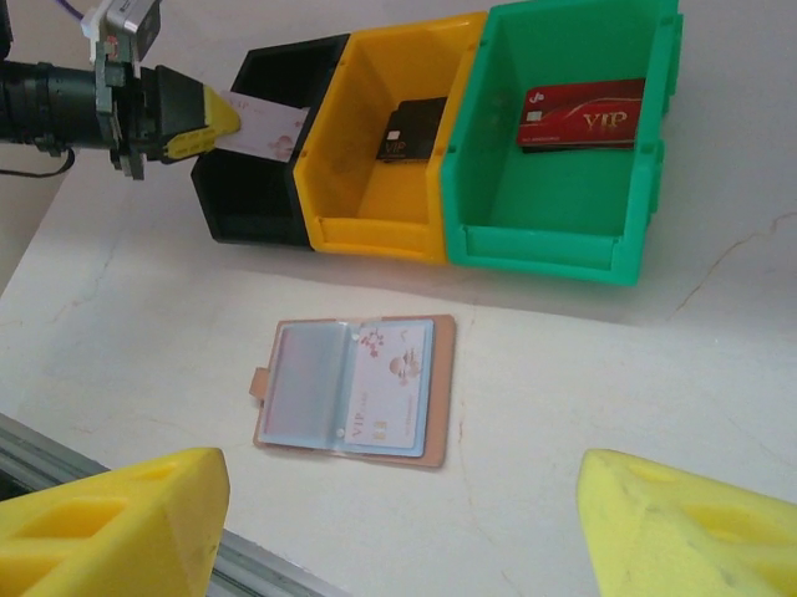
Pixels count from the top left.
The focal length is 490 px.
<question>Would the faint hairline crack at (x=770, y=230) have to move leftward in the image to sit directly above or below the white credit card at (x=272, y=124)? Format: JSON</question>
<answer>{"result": "yes"}</answer>
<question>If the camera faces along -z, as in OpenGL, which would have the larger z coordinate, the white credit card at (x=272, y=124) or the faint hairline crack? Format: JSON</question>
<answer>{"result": "the faint hairline crack"}</answer>
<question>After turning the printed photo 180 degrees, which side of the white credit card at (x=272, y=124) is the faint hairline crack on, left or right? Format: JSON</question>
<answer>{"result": "left"}</answer>
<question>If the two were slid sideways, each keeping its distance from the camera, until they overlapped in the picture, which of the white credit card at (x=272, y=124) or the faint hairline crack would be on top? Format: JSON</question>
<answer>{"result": "the faint hairline crack"}</answer>
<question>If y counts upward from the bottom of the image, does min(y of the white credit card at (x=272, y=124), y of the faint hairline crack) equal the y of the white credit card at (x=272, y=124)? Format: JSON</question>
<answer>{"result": "no"}</answer>
